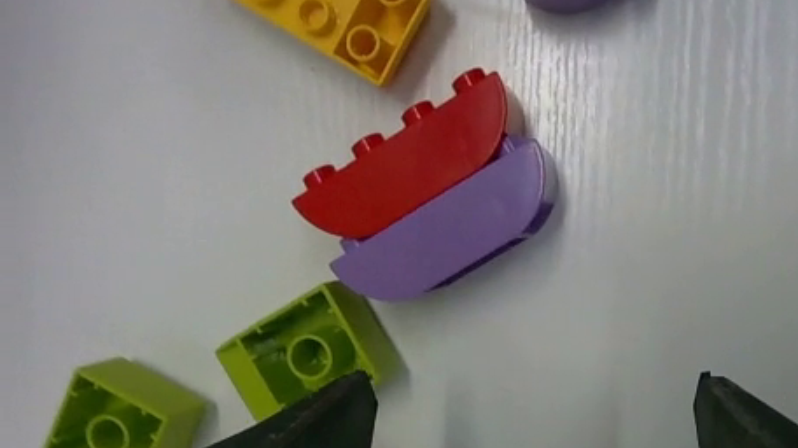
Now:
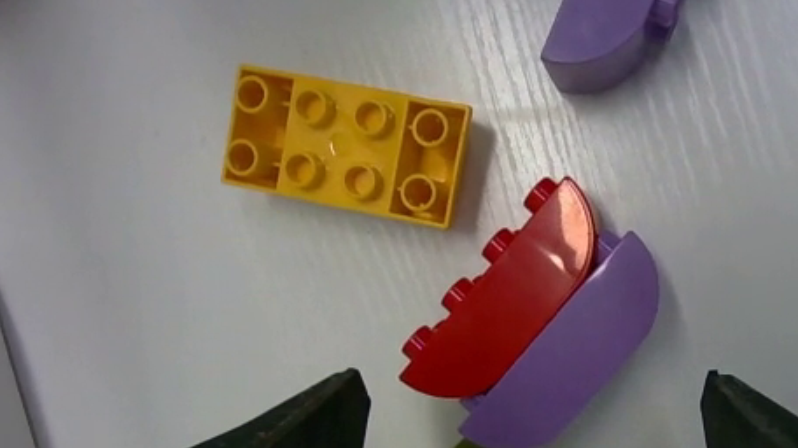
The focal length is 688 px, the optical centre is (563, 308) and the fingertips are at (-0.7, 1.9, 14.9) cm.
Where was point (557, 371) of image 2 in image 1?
[432, 241]
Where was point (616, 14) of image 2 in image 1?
out of view
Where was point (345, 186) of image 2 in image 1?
[299, 14]
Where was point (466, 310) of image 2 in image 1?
[370, 161]
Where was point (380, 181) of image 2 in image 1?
[333, 21]
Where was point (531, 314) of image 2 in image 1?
[423, 183]
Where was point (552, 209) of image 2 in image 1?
[473, 96]
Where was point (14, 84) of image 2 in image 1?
out of view
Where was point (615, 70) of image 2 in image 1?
out of view
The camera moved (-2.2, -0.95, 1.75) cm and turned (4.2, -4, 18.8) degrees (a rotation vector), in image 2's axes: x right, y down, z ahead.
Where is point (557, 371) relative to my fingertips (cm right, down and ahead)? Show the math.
Match in image 1: (432, 241)
Lens distortion: small
With the camera's turn undone = (432, 241) rotated by (-4.2, 4, -18.8) degrees = (474, 329)
Shift in x = 474 - 557 = -83 px
Pixels from centre = 474 - 563 = -89 px
Depth = (focal length × move right - pixels from centre × move ahead) / shift = (688 × (-2.2) - (-89) × 1.75) / (-83) = (-1513.6 - (-155.75)) / (-83) = -1357.85 / (-83) = 16.4 cm
Right of the camera = (x - centre x) × depth / focal length = (557 - 563) × 16.4 / 688 = -0.1 cm
Down from the camera = (y - centre y) × depth / focal length = (371 - 308) × 16.4 / 688 = 1.5 cm
From the fingertips = (right, down, depth) - fingertips = (-0.1, 1.5, 16.4) - (-0.7, 1.9, 14.9) = (0.6, -0.4, 1.5) cm
Would closing now pinch that exact spot? maybe
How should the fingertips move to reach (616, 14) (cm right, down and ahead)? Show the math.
Match in image 1: out of view, so can't triangulate
Depth by eye ≈ 15.2 cm
Right of the camera = (x - centre x) × depth / focal length = (616 - 563) × 15.2 / 688 = 1.2 cm
Down from the camera = (y - centre y) × depth / focal length = (14 - 308) × 15.2 / 688 = -6.5 cm
From the fingertips = (right, down, depth) - fingertips = (1.2, -6.5, 15.2) - (-0.7, 1.9, 14.9) = (1.9, -8.4, 0.3) cm
Would closing now pinch that exact spot? no
